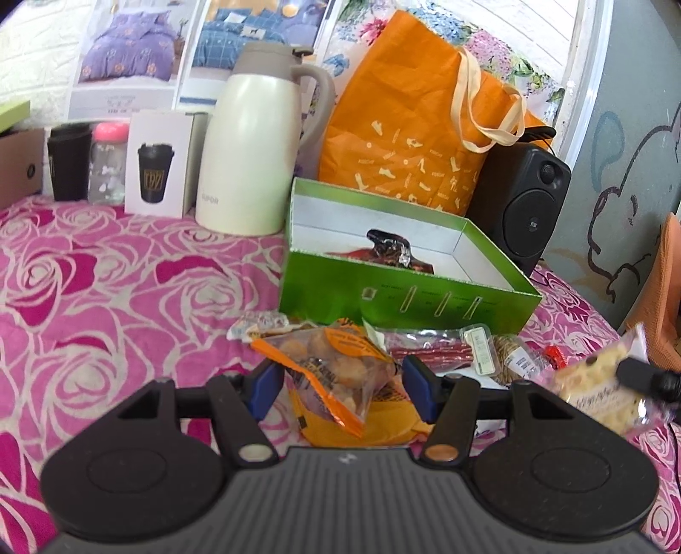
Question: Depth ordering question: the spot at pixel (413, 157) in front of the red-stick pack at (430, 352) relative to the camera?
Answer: no

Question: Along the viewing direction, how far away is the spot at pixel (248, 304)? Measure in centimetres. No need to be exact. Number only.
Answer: 27

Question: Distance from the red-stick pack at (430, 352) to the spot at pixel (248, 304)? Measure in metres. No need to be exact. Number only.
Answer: 0.17

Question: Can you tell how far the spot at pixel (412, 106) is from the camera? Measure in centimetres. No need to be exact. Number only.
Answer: 40

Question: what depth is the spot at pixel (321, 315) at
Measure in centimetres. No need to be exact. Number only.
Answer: 28

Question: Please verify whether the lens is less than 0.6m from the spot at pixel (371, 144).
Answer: yes

